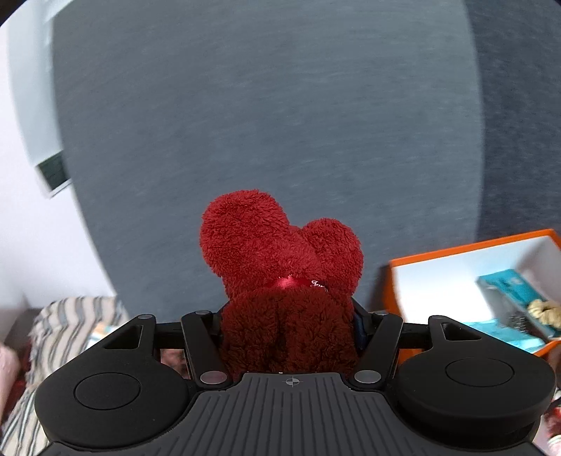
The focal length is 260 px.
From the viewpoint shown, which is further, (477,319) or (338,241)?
(477,319)

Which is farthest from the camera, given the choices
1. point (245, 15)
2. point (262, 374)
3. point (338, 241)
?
point (245, 15)

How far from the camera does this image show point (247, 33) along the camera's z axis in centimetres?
21.8

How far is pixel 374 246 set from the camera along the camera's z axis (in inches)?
12.93

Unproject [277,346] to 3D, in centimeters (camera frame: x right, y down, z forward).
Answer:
(-0.5, 4.3, 9.8)

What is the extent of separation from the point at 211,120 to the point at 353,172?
6.80 inches

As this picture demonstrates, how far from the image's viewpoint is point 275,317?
0.330 ft

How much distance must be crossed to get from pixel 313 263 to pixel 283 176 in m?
0.199

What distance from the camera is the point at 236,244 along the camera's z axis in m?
0.111

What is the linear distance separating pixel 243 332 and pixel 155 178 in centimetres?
28.0

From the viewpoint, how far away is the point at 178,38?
0.219 meters

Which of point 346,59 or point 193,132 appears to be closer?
point 346,59

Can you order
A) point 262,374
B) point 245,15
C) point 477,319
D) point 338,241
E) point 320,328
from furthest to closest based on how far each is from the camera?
point 477,319 → point 245,15 → point 338,241 → point 320,328 → point 262,374

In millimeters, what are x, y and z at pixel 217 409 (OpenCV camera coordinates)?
(-17, 38, 48)

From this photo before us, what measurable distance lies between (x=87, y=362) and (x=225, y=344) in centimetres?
5.5

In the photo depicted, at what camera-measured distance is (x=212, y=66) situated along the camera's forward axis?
0.238 meters

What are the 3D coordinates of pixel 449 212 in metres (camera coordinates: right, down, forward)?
(0.211, -0.034, 0.303)

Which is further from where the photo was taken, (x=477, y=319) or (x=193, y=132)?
(x=477, y=319)

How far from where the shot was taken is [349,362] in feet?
0.314

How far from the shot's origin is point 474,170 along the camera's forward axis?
27.5cm

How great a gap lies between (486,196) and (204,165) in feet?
1.255

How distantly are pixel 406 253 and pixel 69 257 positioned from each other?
24.19 inches

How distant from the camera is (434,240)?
1.055 ft
